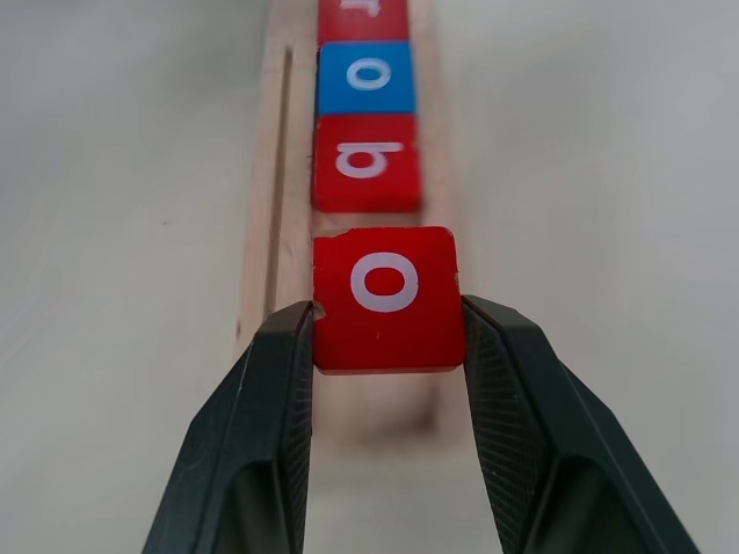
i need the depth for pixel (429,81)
Close to 15.5 cm.

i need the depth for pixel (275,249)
Close to 13.2 cm.

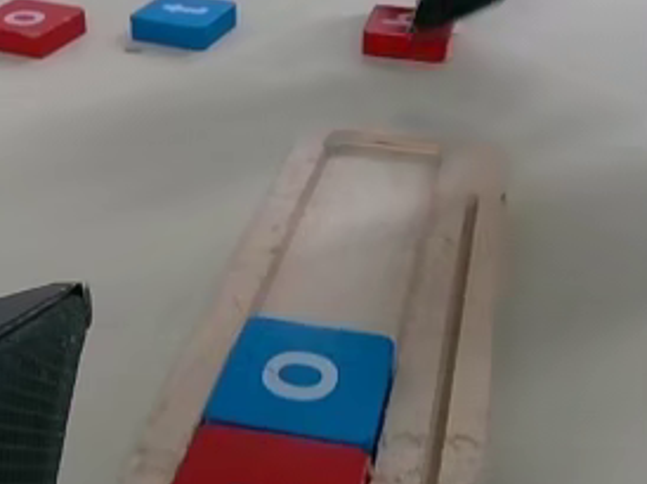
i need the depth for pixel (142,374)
Close to 19.7 cm.

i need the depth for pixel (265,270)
Close to 22.8 cm.

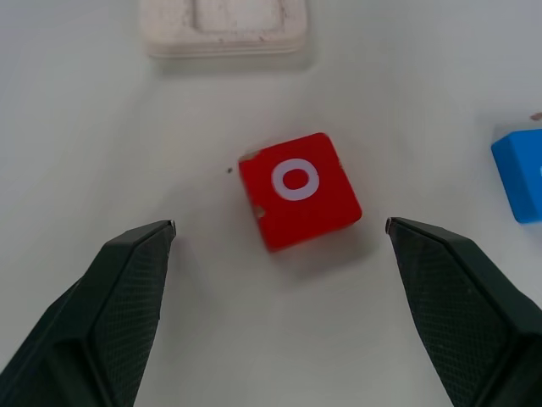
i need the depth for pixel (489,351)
Close to 5.9 cm.

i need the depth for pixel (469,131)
Close to 12.9 cm.

